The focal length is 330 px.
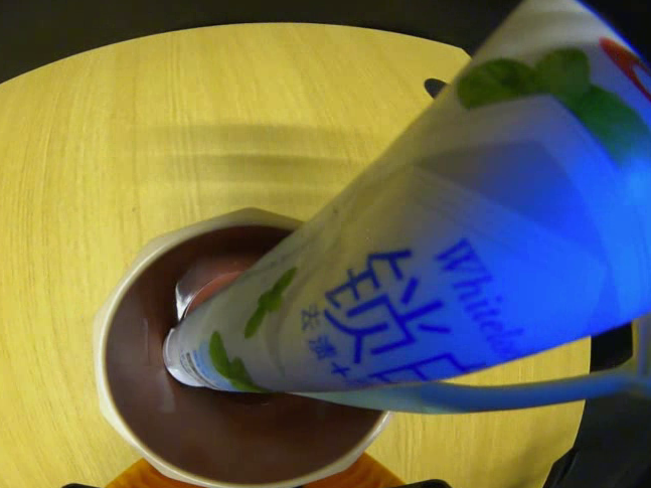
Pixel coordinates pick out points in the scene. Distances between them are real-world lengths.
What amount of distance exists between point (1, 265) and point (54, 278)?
0.223ft

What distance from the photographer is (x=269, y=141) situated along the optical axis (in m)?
0.277

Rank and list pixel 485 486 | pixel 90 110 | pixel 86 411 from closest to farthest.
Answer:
pixel 86 411 < pixel 90 110 < pixel 485 486

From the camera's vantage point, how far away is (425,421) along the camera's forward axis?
251mm

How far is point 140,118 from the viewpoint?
0.246 metres

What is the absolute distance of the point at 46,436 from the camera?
0.157 metres

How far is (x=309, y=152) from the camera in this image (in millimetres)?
287

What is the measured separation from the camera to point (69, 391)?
180 mm

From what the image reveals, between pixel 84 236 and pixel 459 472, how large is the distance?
49.7cm

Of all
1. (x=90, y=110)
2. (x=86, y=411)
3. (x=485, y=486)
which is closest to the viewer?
(x=86, y=411)

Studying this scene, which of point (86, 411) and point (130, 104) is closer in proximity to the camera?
point (86, 411)

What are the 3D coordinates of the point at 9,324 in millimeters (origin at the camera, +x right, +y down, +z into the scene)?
(-276, 72, 173)

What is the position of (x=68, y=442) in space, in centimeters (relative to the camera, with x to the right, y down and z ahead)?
(-22.2, 20.0, 16.5)

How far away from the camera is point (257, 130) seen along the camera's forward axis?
0.276 meters

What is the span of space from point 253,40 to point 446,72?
25.4cm

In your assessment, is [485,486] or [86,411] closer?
[86,411]

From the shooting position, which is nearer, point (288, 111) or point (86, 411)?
point (86, 411)

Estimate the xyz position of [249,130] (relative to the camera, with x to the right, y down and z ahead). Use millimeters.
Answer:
(-64, -120, 274)

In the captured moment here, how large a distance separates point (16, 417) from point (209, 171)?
13.02 inches

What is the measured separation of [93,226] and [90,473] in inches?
10.69

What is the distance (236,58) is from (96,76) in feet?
0.503

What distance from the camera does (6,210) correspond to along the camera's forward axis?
0.190 meters

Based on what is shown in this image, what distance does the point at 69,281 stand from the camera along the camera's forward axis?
0.664ft
